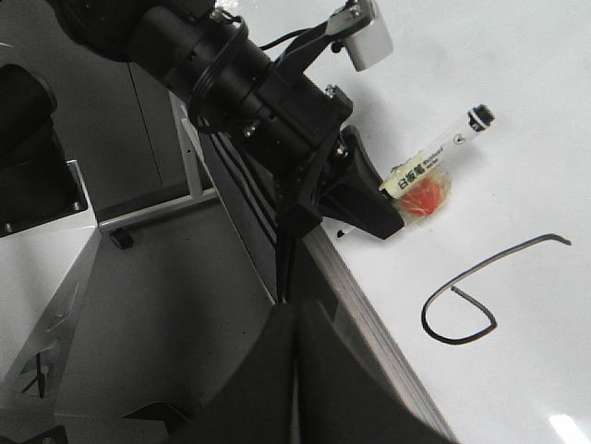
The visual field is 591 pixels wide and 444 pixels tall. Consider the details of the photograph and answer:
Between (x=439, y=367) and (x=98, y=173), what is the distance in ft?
3.652

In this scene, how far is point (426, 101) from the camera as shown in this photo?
34.8 centimetres

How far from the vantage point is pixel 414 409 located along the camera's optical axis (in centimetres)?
30.1

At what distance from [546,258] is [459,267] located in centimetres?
5.2

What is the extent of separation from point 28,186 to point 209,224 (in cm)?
95.6

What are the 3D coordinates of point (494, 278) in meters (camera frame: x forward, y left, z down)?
(0.291, -0.125, 0.043)

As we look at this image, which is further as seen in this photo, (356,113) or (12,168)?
(12,168)

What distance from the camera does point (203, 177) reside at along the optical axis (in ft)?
4.386

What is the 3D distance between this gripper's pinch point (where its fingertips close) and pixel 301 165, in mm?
182

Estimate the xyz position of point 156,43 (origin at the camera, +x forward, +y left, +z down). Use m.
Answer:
(0.263, 0.082, -0.097)

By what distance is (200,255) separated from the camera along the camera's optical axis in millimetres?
1339

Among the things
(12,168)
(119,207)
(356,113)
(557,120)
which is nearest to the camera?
(557,120)

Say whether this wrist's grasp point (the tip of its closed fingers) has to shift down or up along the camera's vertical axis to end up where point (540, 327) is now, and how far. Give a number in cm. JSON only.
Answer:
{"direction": "down", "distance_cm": 3.7}

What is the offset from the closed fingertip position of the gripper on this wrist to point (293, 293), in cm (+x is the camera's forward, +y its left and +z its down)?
(58.1, 1.0, 9.4)

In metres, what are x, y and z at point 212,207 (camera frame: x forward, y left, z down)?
(1.453, 0.278, -0.015)

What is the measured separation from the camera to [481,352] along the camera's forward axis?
0.939 ft

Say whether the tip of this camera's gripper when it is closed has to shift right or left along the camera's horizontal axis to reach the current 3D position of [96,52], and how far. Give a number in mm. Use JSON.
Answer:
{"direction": "left", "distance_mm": 125}

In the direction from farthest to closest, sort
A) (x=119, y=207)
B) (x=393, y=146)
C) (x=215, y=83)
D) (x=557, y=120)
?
(x=119, y=207) > (x=393, y=146) > (x=557, y=120) > (x=215, y=83)

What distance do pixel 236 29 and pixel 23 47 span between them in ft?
2.617

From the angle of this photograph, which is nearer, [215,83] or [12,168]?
[215,83]

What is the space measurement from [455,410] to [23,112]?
0.420 meters

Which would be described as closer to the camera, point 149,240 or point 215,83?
point 215,83

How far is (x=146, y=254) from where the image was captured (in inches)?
52.59

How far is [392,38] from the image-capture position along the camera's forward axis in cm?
38.0

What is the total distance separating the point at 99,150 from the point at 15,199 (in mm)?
731

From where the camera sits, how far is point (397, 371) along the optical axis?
0.313 metres

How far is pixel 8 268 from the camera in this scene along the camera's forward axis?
48.3cm
